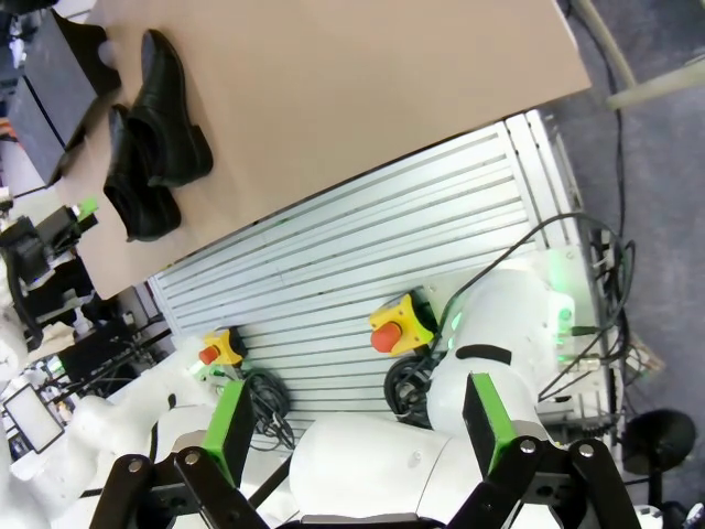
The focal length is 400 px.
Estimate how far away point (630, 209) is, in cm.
101.0
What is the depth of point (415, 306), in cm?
63.1
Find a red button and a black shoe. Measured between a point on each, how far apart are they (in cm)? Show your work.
Red button: at (388, 335), depth ≈ 58.2 cm
Black shoe: at (148, 209), depth ≈ 59.0 cm
Difference across the image ≈ 43.2 cm
Depth difference = 59.0 - 58.2 = 0.8 cm
Straight-line distance = √(difference across the image² + depth difference²) = √(43.2² + 0.8²) = 43.2 cm
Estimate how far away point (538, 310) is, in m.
0.46
